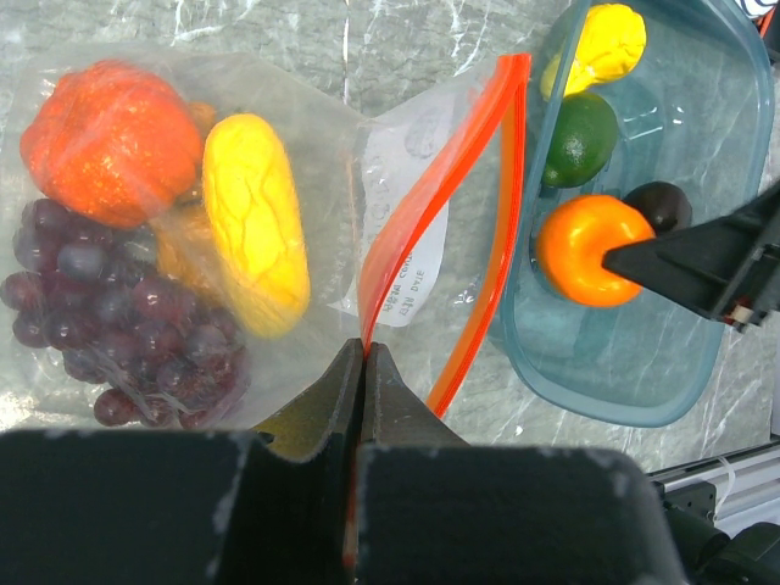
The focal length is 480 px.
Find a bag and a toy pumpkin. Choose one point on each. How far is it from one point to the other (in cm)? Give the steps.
Bag: at (212, 224), depth ≈ 25.1 cm
Toy pumpkin: at (112, 146), depth ≈ 22.7 cm
Offset across the image ≈ 5.2 cm
Depth offset = 25.1 - 22.7 = 2.4 cm
Straight-line distance = √(offset across the image² + depth offset²) = √(5.2² + 2.4²) = 5.7 cm
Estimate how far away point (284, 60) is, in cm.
31.9
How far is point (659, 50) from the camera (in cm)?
47.2
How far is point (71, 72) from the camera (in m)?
0.253
